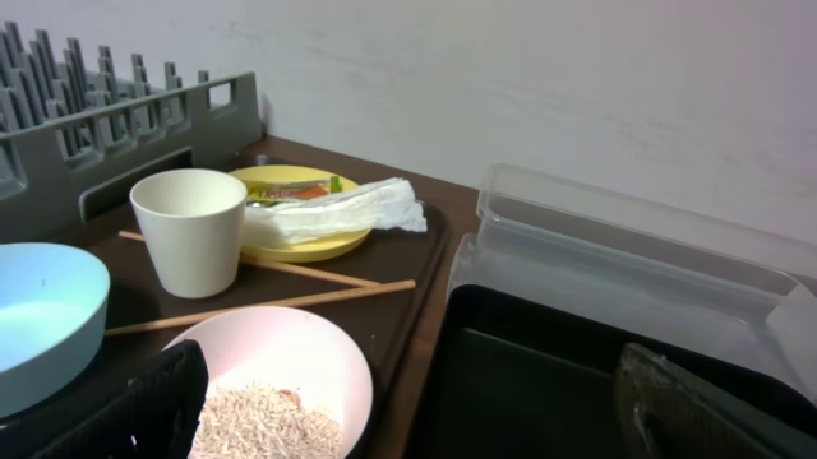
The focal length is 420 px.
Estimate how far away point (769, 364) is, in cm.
37.2
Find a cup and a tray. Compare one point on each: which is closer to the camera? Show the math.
Cup: pixel (188, 202), depth ≈ 32.9 cm
Tray: pixel (517, 402), depth ≈ 29.8 cm
Depths: 29.8 < 32.9
Closer: tray
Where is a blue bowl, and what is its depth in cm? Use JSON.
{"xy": [55, 279], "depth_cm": 28.2}
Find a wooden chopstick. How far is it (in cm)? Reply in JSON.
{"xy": [148, 327], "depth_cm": 29.2}
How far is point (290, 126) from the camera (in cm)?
63.5
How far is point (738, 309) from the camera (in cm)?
40.4
